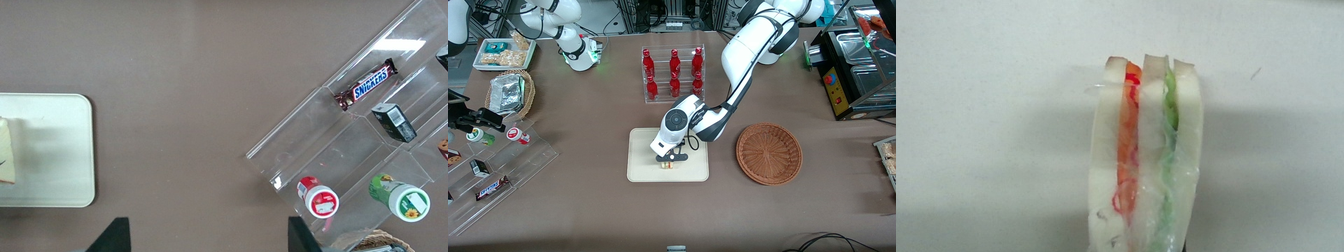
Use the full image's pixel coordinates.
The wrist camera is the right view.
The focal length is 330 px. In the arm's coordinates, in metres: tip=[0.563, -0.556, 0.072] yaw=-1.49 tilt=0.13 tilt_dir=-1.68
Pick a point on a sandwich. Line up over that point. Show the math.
Sandwich: pixel (1143, 188)
Spot straight below the gripper: (1144, 247)
Error right in the image ≈ -0.002 m
Error up in the image ≈ 0.041 m
Image right, in the arm's axes = (cos(yaw), sin(yaw)) = (cos(-1.49), sin(-1.49)) = (0.081, -0.997)
Image up, in the arm's axes = (-sin(yaw), cos(yaw)) = (0.997, 0.081)
Move = error right * image right + error up * image up = -0.002 * (0.081, -0.997) + 0.041 * (0.997, 0.081) = (0.041, 0.005) m
New position = tip + move = (0.563, -0.556) + (0.041, 0.005) = (0.604, -0.551) m
Length of the move = sqrt(0.041^2 + 0.005^2) = 0.041 m
Lined up already (within 0.02 m)? 0.041 >= 0.02, so no
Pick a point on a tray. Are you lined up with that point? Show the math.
Tray: pixel (1304, 103)
Spot straight below the gripper: (1144, 247)
Error right in the image ≈ 0.110 m
Error up in the image ≈ 0.064 m
Image right, in the arm's axes = (cos(yaw), sin(yaw)) = (cos(-1.49), sin(-1.49)) = (0.081, -0.997)
Image up, in the arm's axes = (-sin(yaw), cos(yaw)) = (0.997, 0.081)
Move = error right * image right + error up * image up = 0.110 * (0.081, -0.997) + 0.064 * (0.997, 0.081) = (0.073, -0.104) m
New position = tip + move = (0.563, -0.556) + (0.073, -0.104) = (0.636, -0.660) m
Length of the move = sqrt(0.073^2 + (-0.104)^2) = 0.127 m
Lined up (within 0.02 m)? 0.127 >= 0.02, so no
